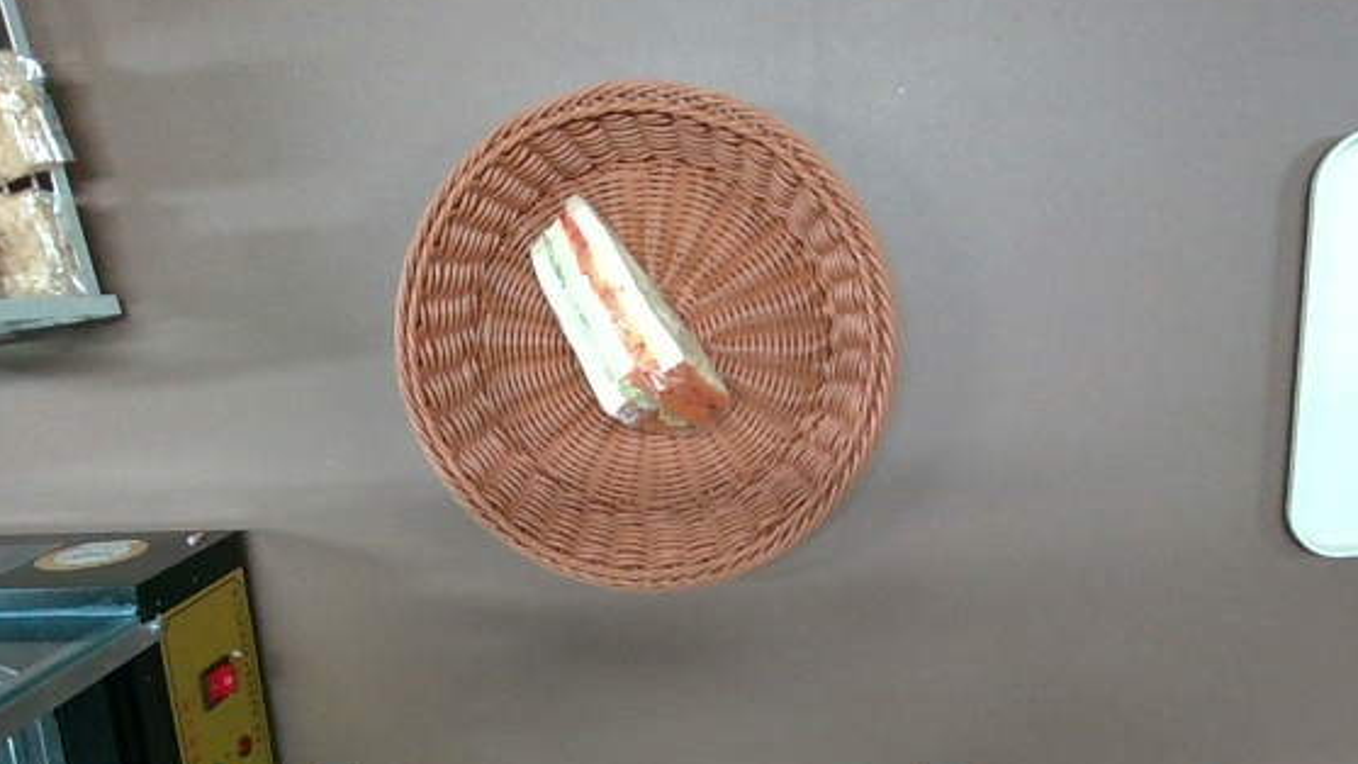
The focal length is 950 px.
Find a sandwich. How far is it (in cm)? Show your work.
Location: (626, 312)
Endpoints: (578, 356), (659, 294)
Apparent size = √((659 − 578)² + (356 − 294)²) = 102 px
Physical size ≈ 5.5 cm
Depth = focal length × physical size ÷ apparent size = 950 × 5.5 ÷ 102 = 51.2 cm
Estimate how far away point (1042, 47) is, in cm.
55.6
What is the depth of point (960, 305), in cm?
59.1
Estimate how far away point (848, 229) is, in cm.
52.9
